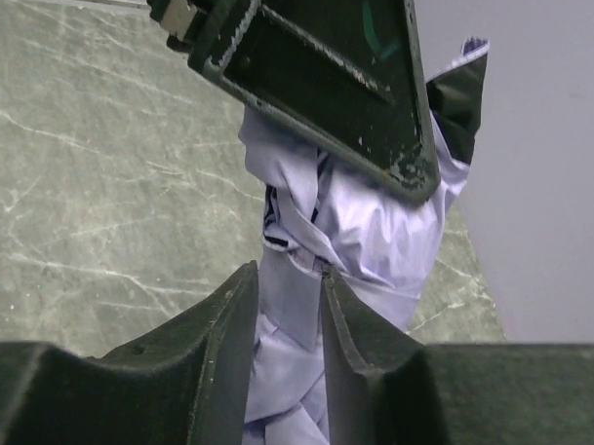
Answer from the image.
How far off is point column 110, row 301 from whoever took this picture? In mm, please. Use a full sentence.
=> The photo places point column 110, row 301 at a depth of 410 millimeters.
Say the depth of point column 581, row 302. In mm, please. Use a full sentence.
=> Point column 581, row 302 lies at roughly 514 millimeters from the camera.
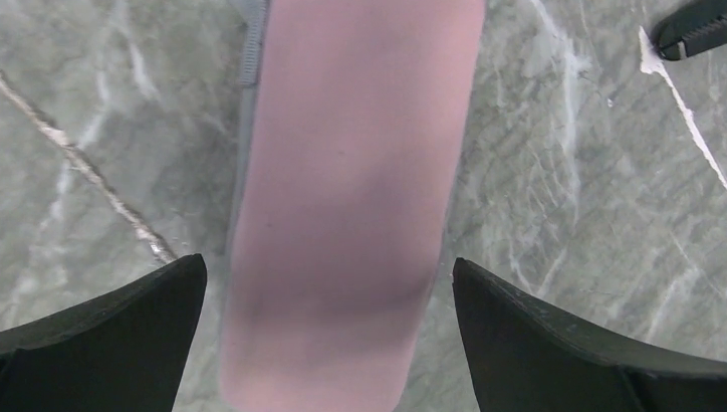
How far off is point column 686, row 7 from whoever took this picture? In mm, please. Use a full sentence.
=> The photo places point column 686, row 7 at a depth of 196 millimeters.
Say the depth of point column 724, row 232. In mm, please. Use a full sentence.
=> Point column 724, row 232 lies at roughly 230 millimeters from the camera.
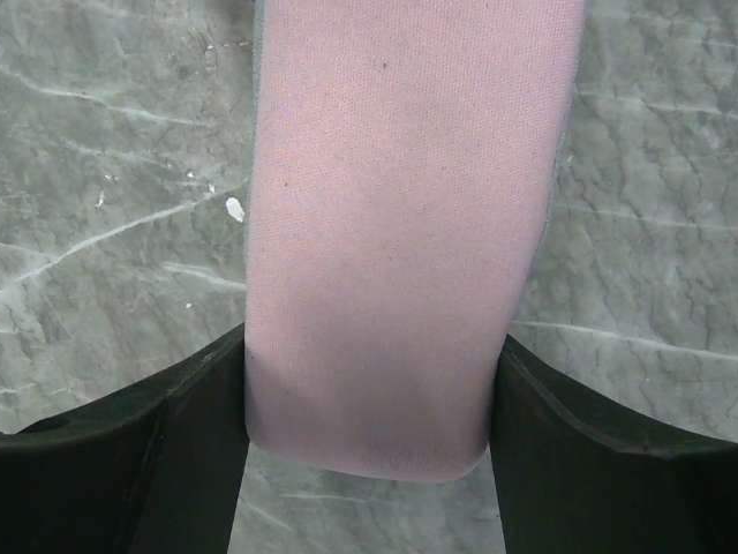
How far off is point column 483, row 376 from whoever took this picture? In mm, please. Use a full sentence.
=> The photo places point column 483, row 376 at a depth of 117 millimeters.
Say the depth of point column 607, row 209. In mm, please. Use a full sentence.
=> Point column 607, row 209 lies at roughly 155 millimeters from the camera.
